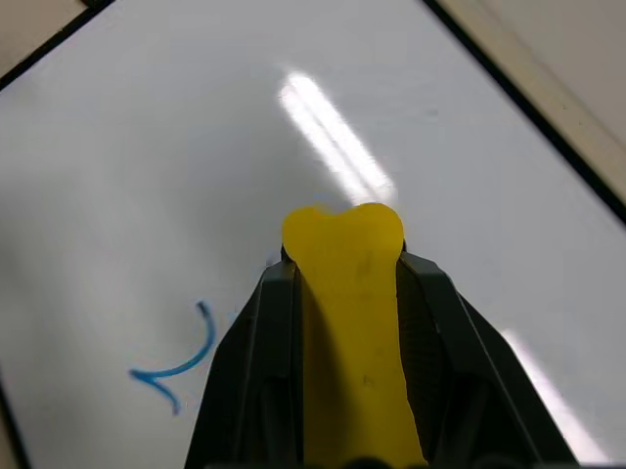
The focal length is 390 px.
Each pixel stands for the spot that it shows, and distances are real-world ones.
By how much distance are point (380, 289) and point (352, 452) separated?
0.035 metres

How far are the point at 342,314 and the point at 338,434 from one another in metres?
0.026

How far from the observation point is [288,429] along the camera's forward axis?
62mm

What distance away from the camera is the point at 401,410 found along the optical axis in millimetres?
86

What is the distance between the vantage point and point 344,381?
0.298 feet

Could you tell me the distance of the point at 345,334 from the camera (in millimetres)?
91

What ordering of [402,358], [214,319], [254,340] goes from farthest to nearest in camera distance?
[214,319], [402,358], [254,340]

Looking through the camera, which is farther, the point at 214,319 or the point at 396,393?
the point at 214,319

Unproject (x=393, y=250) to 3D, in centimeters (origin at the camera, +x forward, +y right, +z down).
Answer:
(9.1, 2.0, 0.4)

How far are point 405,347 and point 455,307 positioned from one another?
0.018 m

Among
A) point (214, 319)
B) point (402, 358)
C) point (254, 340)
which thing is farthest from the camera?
point (214, 319)

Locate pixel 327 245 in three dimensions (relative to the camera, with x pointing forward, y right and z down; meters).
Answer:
(0.093, 0.004, 0.003)

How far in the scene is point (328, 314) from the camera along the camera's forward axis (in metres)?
0.093

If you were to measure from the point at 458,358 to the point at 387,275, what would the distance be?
2.9cm

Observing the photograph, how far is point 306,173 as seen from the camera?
157 mm

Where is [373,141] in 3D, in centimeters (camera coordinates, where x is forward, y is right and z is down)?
(15.2, 2.5, -3.7)

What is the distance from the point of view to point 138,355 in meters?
0.159

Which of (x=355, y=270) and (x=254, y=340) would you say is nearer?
(x=254, y=340)

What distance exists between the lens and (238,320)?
75 mm

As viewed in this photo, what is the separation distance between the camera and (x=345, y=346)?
0.301 feet

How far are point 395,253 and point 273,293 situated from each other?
0.030 m
